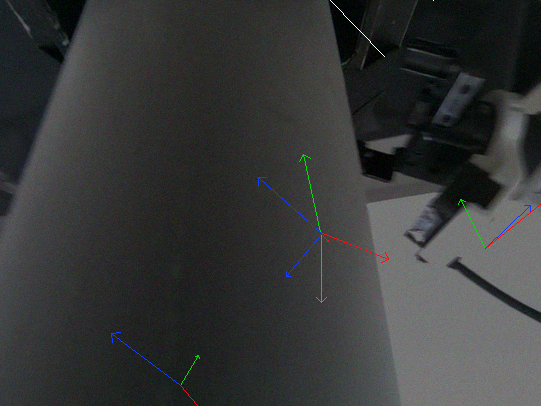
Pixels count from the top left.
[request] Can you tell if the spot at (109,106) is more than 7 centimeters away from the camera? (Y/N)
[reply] N.
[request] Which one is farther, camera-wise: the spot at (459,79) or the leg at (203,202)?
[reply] The spot at (459,79).
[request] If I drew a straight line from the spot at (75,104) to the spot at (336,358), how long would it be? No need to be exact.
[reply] 6 centimeters.
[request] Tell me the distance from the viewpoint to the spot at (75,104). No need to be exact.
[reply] 6 centimeters.
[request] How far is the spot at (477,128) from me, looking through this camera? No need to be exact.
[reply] 20 centimeters.
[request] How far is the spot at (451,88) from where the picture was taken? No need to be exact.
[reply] 20 centimeters.
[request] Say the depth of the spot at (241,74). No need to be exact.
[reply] 6 centimeters.
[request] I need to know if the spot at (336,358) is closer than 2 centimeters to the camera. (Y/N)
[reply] N.
